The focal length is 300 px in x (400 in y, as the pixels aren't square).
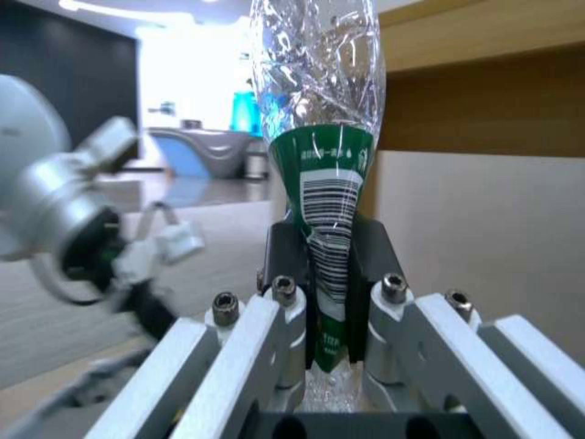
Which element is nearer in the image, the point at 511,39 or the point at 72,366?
the point at 511,39

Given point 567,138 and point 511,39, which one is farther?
point 567,138

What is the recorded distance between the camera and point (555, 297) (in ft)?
3.398

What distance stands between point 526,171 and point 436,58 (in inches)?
27.73

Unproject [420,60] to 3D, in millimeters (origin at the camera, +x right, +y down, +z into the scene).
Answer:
(293, -271, 662)

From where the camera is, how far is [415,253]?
53.56 inches

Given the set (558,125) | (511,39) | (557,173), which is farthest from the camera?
(557,173)

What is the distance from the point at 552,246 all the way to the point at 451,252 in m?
0.330

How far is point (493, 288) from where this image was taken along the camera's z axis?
3.810 feet

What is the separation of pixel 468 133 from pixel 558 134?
0.729ft

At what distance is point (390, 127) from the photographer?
110.3 cm

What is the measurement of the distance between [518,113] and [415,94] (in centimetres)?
29.6

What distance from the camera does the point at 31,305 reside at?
1230mm

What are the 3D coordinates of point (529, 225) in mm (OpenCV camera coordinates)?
(879, 16, 1071)

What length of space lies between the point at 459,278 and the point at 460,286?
0.080ft

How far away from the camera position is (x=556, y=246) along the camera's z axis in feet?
3.354

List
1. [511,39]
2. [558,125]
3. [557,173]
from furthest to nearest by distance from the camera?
[557,173] → [558,125] → [511,39]

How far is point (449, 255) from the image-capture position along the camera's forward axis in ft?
4.142

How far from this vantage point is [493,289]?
1.162 m

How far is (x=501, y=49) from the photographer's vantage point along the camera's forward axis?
555 millimetres

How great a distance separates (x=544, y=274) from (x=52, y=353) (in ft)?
5.755

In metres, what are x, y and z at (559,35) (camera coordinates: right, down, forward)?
(0.447, -0.231, 0.486)

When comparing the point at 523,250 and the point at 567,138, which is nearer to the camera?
the point at 567,138
